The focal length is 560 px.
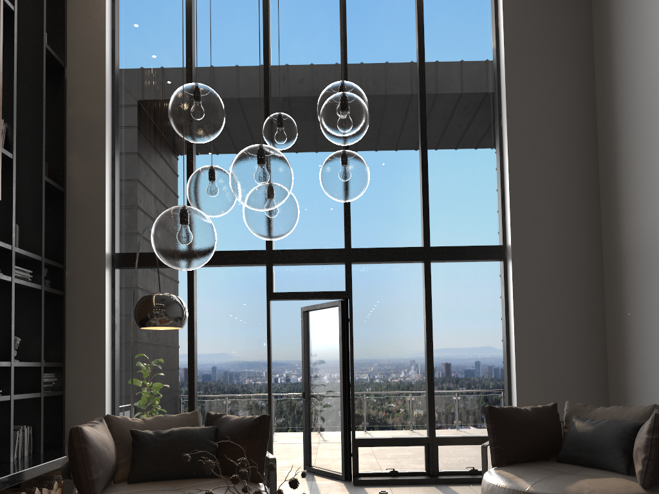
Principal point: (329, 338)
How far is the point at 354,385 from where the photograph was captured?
6.14 meters

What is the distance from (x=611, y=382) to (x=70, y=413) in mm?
5609

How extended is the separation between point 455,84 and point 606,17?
1.58 metres

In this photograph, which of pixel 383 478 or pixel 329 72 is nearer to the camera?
pixel 383 478

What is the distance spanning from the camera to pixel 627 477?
399 centimetres

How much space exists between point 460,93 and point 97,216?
4194 mm

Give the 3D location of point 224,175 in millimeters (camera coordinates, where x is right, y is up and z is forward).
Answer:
(-484, 754, 2608)

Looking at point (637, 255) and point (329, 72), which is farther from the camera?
point (329, 72)

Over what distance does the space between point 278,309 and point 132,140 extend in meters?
17.5

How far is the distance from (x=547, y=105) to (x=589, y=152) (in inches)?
26.4

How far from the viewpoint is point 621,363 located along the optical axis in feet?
18.3

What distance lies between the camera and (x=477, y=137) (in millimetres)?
6269

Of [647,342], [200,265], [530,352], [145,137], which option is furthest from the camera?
[145,137]

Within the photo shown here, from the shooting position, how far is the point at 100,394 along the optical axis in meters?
5.88

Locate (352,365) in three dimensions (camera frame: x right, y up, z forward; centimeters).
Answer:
(25, -28, 604)

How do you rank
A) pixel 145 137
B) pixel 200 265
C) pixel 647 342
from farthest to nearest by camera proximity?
pixel 145 137, pixel 647 342, pixel 200 265

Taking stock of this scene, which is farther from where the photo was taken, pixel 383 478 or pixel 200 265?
pixel 383 478

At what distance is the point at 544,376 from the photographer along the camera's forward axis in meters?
5.86

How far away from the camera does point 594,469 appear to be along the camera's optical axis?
4.33 metres

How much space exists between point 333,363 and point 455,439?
61.5 inches

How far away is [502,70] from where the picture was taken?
6.11 m

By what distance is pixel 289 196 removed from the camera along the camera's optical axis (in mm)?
2324

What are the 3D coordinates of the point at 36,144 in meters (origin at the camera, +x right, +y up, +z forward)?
(-2.87, 1.91, 5.52)
